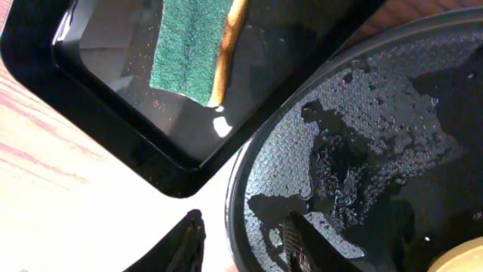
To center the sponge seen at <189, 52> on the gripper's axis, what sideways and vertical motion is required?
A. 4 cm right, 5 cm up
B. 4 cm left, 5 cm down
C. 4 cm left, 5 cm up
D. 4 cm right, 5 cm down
C
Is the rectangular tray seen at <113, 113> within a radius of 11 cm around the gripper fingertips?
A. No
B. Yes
A
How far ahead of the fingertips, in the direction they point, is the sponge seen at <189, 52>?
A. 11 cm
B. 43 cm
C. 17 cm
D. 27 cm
A
